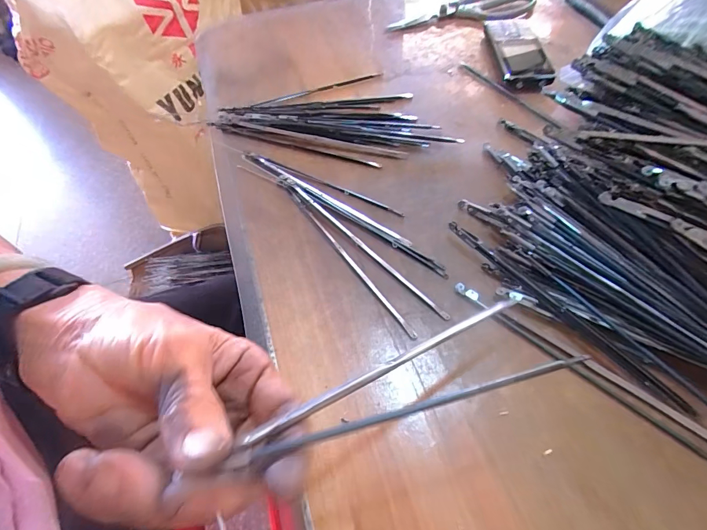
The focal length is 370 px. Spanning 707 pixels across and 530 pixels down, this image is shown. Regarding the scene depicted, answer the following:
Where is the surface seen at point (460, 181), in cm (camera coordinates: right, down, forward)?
(9.8, -7.6, 33.9)

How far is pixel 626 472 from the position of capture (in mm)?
210

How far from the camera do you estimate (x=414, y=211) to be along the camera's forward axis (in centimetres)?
32.2

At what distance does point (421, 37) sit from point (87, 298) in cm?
46.0

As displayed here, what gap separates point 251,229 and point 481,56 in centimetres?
34.3

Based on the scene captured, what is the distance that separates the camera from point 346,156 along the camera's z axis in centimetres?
35.9

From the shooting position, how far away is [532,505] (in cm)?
20.3

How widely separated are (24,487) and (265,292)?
197 mm

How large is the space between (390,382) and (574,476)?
0.113 m

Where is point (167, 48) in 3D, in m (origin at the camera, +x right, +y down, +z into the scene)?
(-0.332, -0.387, 0.664)

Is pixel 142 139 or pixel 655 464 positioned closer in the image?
pixel 655 464

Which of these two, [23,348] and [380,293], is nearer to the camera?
[23,348]

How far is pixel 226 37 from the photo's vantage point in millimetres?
494

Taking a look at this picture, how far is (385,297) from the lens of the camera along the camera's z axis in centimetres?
27.6

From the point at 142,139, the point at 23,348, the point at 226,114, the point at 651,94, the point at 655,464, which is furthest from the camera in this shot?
the point at 142,139

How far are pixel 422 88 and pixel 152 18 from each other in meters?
0.522

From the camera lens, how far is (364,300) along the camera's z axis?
278 mm

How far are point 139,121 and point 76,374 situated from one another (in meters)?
0.704

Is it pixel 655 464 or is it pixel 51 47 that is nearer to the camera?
pixel 655 464

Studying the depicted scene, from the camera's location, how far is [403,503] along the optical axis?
208 mm

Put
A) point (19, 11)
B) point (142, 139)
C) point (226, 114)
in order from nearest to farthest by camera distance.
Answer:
1. point (226, 114)
2. point (19, 11)
3. point (142, 139)

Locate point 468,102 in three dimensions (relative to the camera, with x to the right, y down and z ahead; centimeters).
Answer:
(12.2, -17.2, 39.4)

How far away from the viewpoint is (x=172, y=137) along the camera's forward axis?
0.730 m
